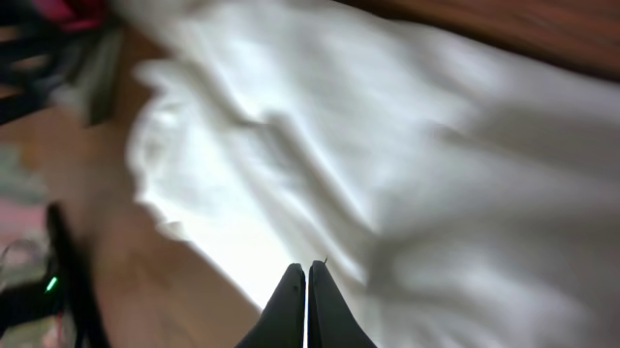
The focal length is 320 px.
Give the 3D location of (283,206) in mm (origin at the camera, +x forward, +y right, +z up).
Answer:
(154, -12, -17)

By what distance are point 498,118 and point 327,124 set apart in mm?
65

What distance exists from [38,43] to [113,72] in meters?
0.17

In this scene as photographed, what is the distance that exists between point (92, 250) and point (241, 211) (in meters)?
0.38

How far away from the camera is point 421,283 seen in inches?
4.71

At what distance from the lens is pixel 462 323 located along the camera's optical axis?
11.1 cm

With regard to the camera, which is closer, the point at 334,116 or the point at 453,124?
the point at 453,124

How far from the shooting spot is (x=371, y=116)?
128 millimetres

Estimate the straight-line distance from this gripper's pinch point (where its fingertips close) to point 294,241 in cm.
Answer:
5.7

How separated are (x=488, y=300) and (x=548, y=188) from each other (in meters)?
0.04

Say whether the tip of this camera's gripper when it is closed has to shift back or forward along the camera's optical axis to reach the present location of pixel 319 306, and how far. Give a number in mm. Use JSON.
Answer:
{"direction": "back", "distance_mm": 28}

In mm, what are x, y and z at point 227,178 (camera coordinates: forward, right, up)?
(176, -45, -3)

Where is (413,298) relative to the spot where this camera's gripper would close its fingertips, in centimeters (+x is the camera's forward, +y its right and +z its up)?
(2.7, 4.2, -1.4)

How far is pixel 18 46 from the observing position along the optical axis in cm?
19.2

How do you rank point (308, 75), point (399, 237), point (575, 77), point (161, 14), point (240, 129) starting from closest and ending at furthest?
1. point (575, 77)
2. point (399, 237)
3. point (308, 75)
4. point (240, 129)
5. point (161, 14)

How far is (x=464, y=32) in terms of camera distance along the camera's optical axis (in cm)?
10.9

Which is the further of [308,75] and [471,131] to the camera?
[308,75]

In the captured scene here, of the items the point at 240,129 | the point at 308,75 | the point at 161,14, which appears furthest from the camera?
the point at 161,14

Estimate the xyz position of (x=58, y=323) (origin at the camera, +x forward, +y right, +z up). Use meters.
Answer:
(0.448, -0.358, -0.218)

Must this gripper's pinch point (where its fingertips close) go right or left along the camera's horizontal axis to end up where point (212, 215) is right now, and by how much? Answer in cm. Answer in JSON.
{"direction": "left", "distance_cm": 5.5}

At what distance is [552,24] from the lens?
93 mm

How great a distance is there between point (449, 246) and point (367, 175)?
1.59 inches

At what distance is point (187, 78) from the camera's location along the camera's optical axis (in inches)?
7.66

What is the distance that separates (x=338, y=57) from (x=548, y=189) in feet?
0.30

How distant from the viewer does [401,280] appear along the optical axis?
12.4 cm

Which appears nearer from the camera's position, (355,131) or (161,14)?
(355,131)

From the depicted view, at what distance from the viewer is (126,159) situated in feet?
1.09
